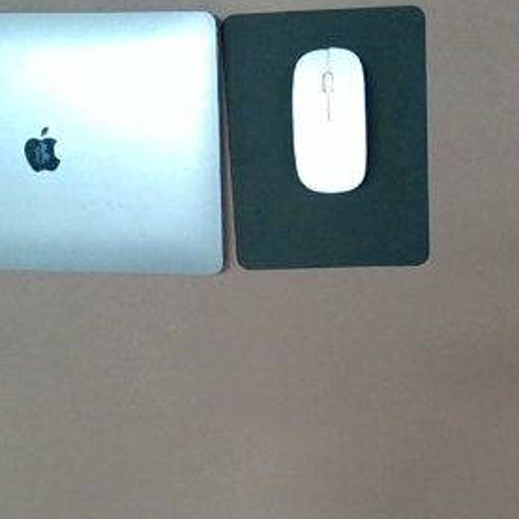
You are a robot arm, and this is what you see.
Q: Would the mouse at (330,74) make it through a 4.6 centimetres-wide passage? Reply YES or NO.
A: NO
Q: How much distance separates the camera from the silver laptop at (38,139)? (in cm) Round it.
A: 60 centimetres
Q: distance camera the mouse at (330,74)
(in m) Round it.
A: 0.58 metres
